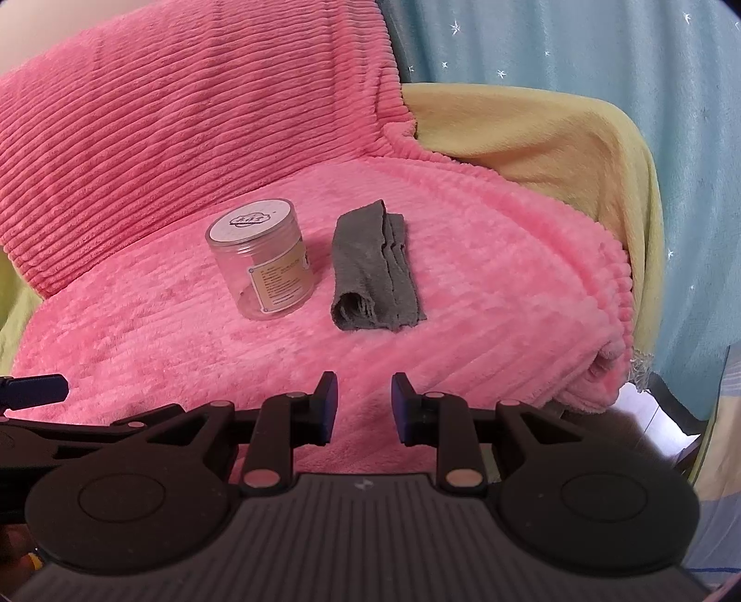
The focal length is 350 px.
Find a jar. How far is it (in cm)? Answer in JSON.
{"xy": [262, 260], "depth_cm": 27.8}
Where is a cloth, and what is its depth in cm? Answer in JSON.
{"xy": [375, 269], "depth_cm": 29.2}
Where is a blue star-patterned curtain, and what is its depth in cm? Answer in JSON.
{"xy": [602, 47], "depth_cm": 34.2}
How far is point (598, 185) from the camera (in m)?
0.364
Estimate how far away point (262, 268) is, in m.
0.281
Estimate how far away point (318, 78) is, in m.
0.550
